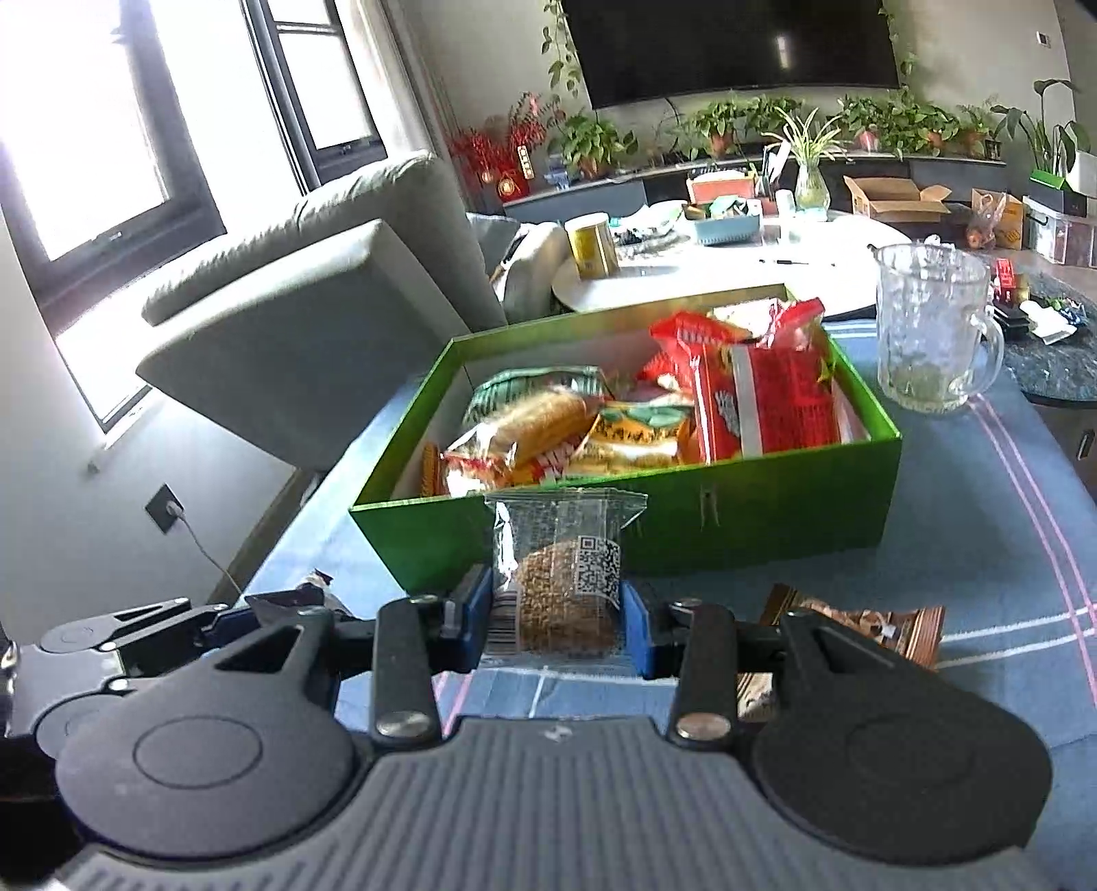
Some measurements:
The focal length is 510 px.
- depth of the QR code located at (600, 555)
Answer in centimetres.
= 12.3
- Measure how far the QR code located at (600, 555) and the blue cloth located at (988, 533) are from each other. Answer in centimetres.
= 22.2
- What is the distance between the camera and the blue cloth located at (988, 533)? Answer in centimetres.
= 18.9
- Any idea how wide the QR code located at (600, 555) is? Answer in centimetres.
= 1.1
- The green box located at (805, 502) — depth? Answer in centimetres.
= 20.2
